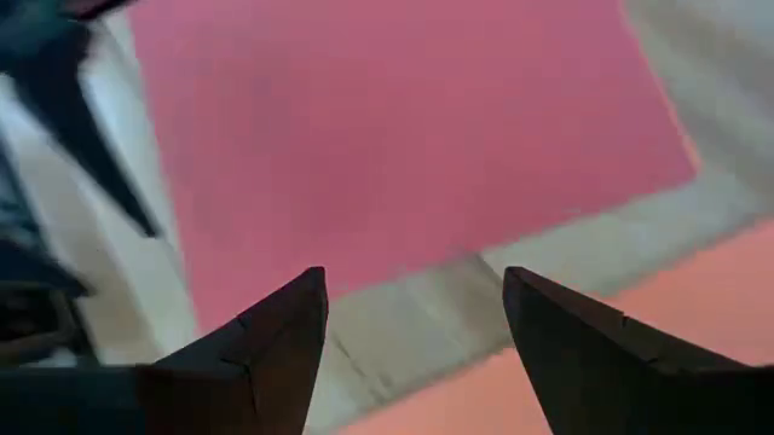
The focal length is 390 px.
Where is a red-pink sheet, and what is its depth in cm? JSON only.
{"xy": [393, 132], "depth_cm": 16.2}
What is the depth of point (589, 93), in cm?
13.5
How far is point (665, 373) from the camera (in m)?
0.05
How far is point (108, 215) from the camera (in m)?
0.25
